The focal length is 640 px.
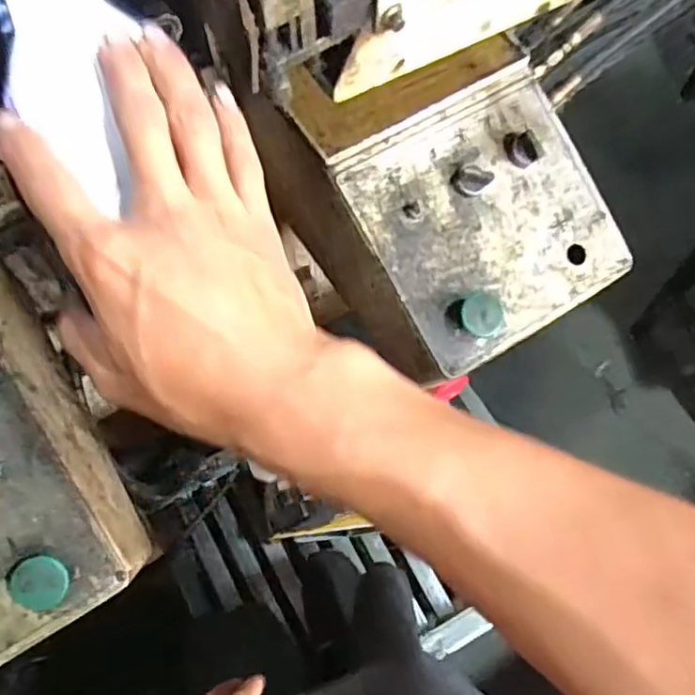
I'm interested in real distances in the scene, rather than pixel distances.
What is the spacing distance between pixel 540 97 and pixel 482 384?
2.895 feet

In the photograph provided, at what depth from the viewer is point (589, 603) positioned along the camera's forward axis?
7.63 inches

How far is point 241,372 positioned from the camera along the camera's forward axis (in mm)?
239

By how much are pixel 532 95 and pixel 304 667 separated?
2.739ft

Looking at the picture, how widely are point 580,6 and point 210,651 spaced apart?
3.214 ft

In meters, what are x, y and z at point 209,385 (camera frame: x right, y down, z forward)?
(-0.051, 0.014, 0.240)

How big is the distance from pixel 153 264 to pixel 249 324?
0.140 ft

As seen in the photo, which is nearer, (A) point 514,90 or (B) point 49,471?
(B) point 49,471

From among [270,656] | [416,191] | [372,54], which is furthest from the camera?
[270,656]

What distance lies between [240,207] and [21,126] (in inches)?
4.01

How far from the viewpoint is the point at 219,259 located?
0.257 meters

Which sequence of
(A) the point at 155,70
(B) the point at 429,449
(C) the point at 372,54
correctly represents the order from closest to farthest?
1. (B) the point at 429,449
2. (A) the point at 155,70
3. (C) the point at 372,54

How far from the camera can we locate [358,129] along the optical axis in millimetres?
587

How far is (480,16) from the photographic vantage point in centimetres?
42.2

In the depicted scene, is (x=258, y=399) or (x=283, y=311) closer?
(x=258, y=399)

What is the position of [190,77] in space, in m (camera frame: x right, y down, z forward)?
(-0.070, -0.121, 0.288)

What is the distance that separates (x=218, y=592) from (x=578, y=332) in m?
0.921

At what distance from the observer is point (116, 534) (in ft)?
1.772

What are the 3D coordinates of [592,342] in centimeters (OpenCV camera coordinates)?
(53.5, -1.1, 140.6)

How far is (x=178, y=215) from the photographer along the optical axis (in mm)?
256

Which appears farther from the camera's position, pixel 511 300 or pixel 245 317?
pixel 511 300

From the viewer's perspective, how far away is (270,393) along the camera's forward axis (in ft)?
0.771

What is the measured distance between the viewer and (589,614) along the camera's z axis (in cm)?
19.3
